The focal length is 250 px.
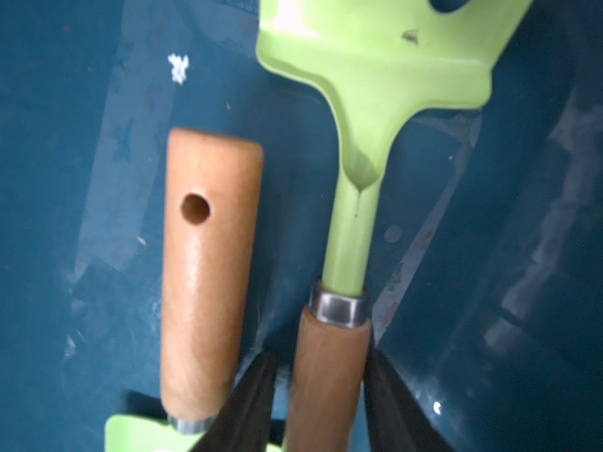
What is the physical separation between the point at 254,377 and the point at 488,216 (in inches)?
3.59

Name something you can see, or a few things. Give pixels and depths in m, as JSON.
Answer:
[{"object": "green hand fork", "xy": [206, 254], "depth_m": 0.064}, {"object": "dark teal storage box", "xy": [46, 195], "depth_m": 0.089}, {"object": "hand rake", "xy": [371, 78], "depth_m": 0.072}]

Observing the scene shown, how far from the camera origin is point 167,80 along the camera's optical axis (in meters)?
0.081

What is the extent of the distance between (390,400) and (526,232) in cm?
7.0

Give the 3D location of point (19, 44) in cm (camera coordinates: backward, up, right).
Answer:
(-8.0, 5.1, -8.5)

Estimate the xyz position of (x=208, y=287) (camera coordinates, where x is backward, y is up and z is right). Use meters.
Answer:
(-0.066, -0.015, -0.024)

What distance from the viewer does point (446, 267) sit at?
88mm

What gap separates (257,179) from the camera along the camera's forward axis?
6.7 cm

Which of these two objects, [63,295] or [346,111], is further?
[63,295]

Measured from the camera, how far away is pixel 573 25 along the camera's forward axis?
0.073 m

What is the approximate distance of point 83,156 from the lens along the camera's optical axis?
86 mm

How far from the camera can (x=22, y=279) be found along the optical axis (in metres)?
0.096

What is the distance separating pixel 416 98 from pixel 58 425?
0.177 meters

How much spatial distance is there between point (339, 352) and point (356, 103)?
0.220 ft

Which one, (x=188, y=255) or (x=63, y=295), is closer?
(x=188, y=255)

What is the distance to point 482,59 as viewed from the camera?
0.071 m

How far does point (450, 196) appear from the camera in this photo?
83mm
